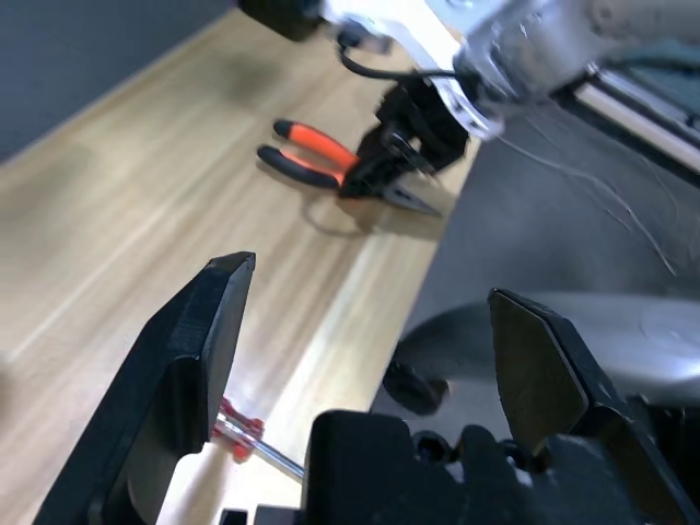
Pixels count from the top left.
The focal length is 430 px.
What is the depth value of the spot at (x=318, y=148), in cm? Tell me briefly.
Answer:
The range from the camera to the spot at (x=318, y=148) is 36.3 centimeters.
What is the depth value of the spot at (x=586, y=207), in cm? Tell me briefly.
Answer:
The range from the camera to the spot at (x=586, y=207) is 136.3 centimeters.
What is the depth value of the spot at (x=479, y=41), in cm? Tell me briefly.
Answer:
The range from the camera to the spot at (x=479, y=41) is 24.7 centimeters.
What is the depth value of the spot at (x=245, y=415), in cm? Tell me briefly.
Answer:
The range from the camera to the spot at (x=245, y=415) is 25.5 centimeters.
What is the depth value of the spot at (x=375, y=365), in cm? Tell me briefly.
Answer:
The range from the camera to the spot at (x=375, y=365) is 28.6 centimeters.
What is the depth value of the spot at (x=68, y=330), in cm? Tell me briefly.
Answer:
The range from the camera to the spot at (x=68, y=330) is 26.3 centimeters.
